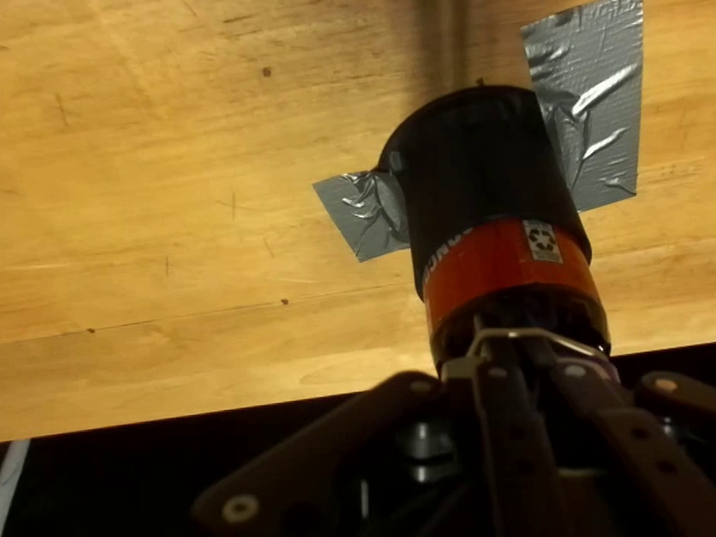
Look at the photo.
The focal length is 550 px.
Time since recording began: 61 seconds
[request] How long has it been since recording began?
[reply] 61 seconds
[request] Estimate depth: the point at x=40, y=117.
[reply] It's roughly 0.252 metres from the lens.
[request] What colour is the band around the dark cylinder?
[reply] Orange
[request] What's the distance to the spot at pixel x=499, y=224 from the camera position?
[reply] I'd estimate 0.206 metres.
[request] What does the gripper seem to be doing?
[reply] Handling a cylindrical object
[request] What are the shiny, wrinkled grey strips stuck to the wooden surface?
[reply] They are pieces of duct tape.
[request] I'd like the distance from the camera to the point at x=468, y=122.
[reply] Looks like 0.238 metres.
